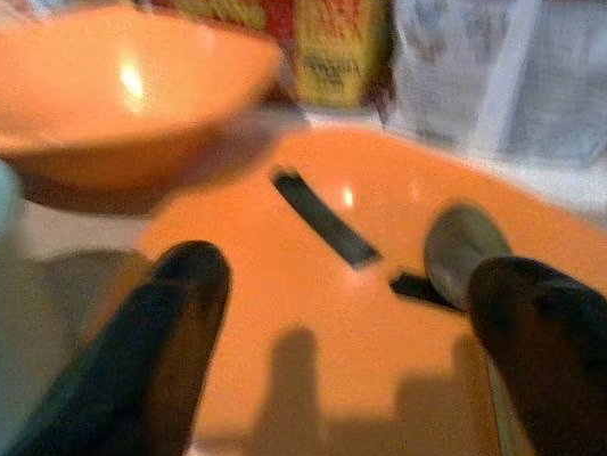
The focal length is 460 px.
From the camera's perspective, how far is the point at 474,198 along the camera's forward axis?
0.238 metres

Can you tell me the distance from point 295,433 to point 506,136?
0.698ft

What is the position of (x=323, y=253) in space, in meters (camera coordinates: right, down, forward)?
(0.010, 0.012, 0.215)

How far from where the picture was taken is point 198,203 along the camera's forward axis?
0.759 ft

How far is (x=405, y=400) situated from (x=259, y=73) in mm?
187

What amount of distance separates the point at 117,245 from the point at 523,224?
7.73 inches

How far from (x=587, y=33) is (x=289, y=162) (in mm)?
167

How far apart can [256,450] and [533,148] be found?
23.2 cm

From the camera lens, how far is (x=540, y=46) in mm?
242

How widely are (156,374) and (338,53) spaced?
0.274 m

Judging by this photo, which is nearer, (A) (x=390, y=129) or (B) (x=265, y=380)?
(B) (x=265, y=380)

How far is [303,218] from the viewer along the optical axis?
0.231m

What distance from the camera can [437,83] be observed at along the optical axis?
267 millimetres

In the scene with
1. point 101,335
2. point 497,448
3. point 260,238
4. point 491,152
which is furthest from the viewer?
point 491,152

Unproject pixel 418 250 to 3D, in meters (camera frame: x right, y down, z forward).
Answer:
(0.053, 0.010, 0.213)

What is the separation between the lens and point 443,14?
0.247m

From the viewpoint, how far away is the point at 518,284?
0.085 metres

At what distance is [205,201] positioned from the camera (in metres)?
0.233

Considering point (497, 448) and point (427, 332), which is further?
point (427, 332)

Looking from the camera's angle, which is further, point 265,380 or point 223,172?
point 223,172

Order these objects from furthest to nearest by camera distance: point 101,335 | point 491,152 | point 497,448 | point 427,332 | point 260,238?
point 491,152, point 260,238, point 427,332, point 497,448, point 101,335

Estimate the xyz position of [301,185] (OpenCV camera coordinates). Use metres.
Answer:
(-0.001, -0.023, 0.248)

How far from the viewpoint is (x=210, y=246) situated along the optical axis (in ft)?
0.327
